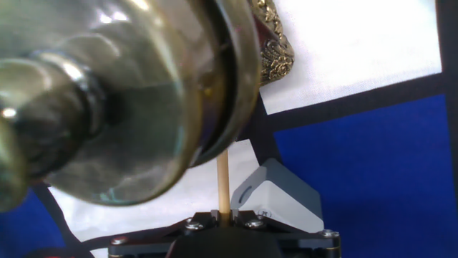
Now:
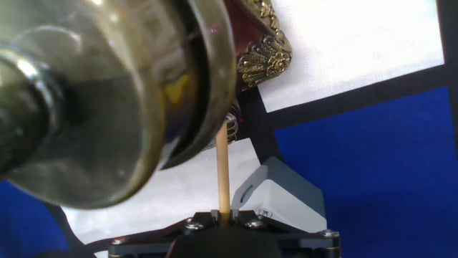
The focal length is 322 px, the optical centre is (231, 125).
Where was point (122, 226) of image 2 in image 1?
[120, 224]
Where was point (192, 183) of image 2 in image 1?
[191, 182]
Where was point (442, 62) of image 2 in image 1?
[440, 71]
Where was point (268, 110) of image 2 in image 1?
[268, 112]
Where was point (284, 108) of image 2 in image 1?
[285, 111]
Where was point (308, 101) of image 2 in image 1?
[308, 104]
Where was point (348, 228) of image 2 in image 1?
[344, 229]
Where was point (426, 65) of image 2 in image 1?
[425, 73]
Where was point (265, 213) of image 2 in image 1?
[265, 213]
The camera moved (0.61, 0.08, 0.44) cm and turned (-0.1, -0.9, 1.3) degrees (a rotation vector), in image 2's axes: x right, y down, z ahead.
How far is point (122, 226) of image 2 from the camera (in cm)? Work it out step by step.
In image 1: (120, 224)
Lens distortion: small
With the camera's turn undone = (120, 224) rotated by (0.1, 0.9, -1.3) degrees = (128, 225)
Disparity in x = 128 − 122 = 6 px, too small to triangulate
Estimated depth ≈ 44.3 cm
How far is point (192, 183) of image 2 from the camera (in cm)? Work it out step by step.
In image 1: (191, 182)
Lens distortion: small
With the camera's turn undone = (191, 182) rotated by (0.1, 0.9, -1.3) degrees = (197, 182)
Disparity in x = 197 − 192 = 5 px, too small to triangulate
Estimated depth ≈ 38.5 cm
